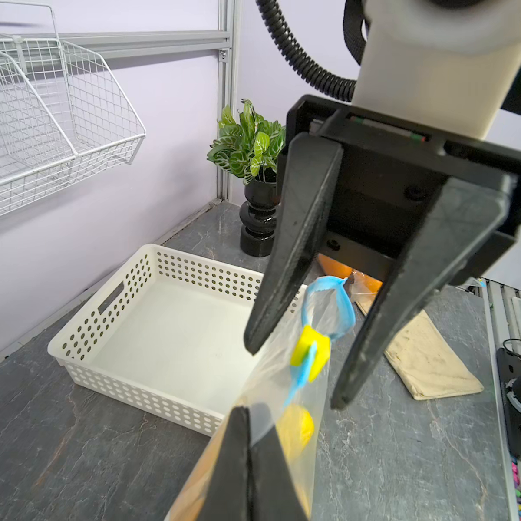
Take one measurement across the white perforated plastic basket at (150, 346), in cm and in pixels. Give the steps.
Real size ≈ 26.1 cm
Opposite edges: (132, 404), (191, 255)
Apparent size = √((191 − 132)² + (404 − 255)²) = 160 px
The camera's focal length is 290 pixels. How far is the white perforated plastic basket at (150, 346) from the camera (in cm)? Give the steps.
Distance = focal length × real size ÷ apparent size = 290 × 26.1 ÷ 160 = 47.3 cm
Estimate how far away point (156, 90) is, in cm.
61.3
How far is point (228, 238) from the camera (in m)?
0.761
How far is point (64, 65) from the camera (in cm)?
41.3
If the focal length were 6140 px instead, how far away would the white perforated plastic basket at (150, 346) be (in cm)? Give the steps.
Distance = focal length × real size ÷ apparent size = 6140 × 26.1 ÷ 160 = 1001.6 cm
